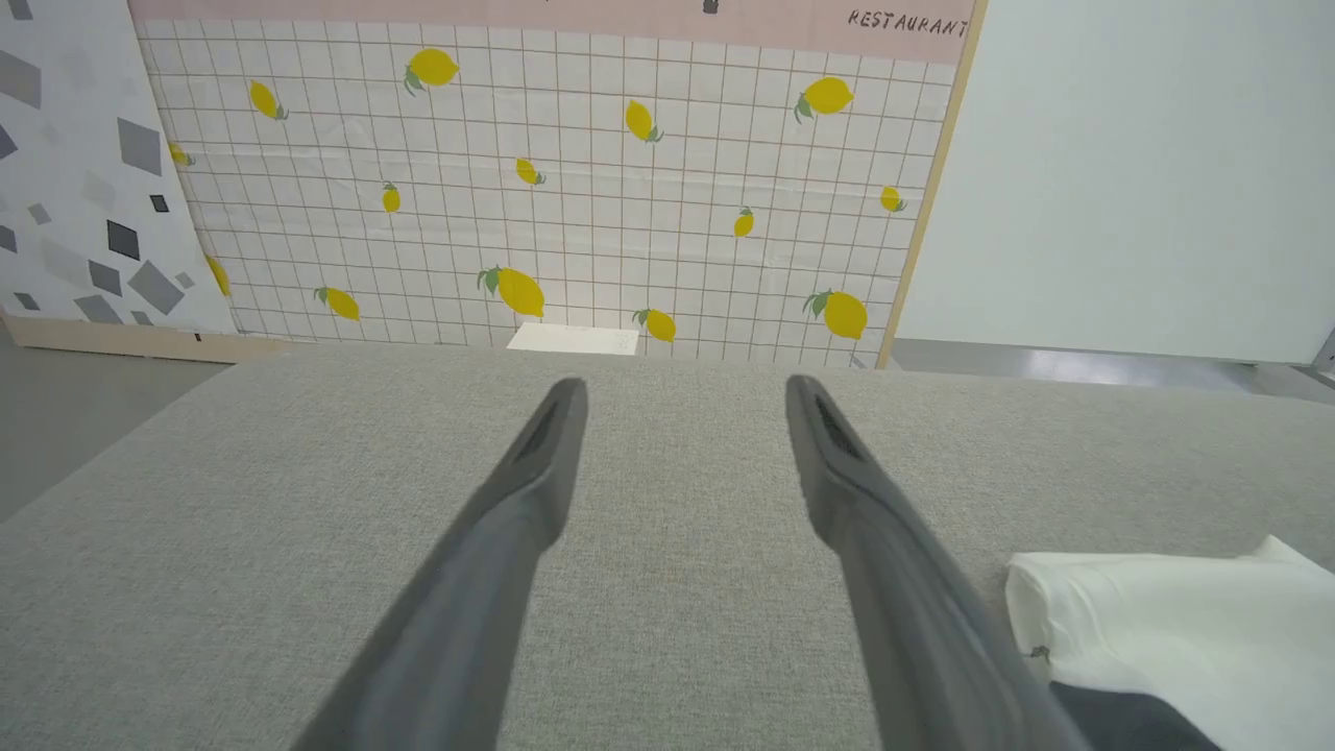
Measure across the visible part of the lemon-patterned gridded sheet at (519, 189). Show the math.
True size ≈ 125.4 cm
Endpoints: (180, 172), (918, 209)
Apparent size = √((918 - 180)² + (209 - 172)²) = 739 px
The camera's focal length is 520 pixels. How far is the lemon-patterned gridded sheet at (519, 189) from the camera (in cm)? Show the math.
Distance = focal length · true size / apparent size = 520 · 125.4 / 739 = 88.2 cm
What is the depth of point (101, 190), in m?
0.864
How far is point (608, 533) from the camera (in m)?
0.262
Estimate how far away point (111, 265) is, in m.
0.938
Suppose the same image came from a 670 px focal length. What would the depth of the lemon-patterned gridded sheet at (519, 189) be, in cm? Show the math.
Distance = focal length · true size / apparent size = 670 · 125.4 / 739 = 113.7 cm
